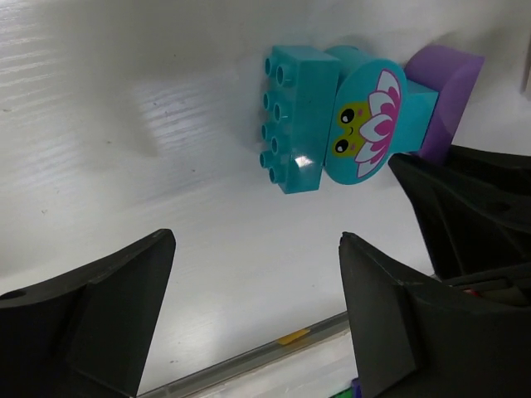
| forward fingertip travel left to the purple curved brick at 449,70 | 6.9 cm. |
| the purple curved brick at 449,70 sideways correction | Right by 9.5 cm. |
